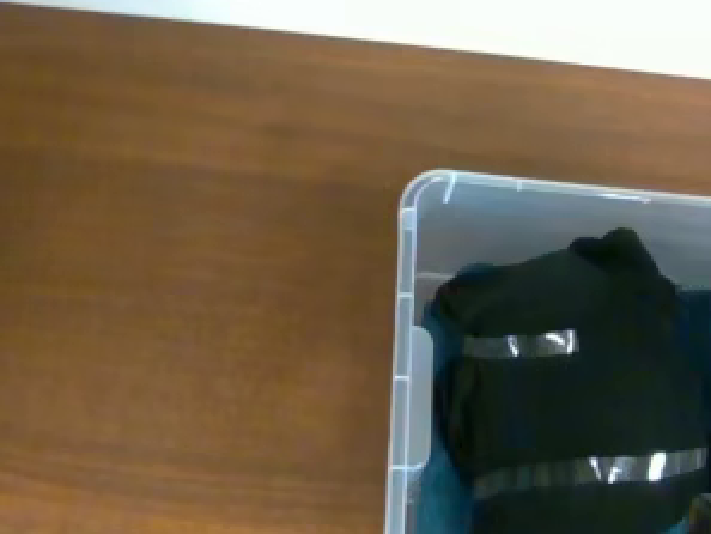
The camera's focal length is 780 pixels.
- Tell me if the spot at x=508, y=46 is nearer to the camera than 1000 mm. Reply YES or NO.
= YES
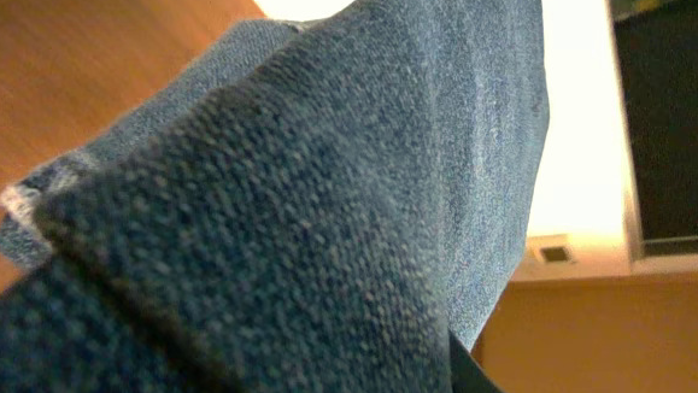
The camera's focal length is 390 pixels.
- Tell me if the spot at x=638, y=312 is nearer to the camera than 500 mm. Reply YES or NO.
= NO
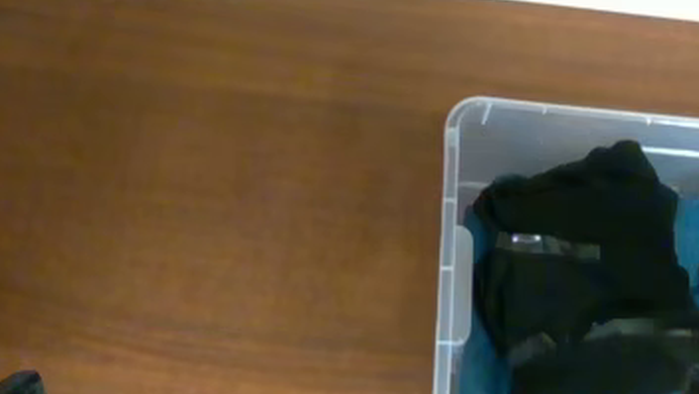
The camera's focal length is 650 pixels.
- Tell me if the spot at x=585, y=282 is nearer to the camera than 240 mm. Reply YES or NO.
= NO
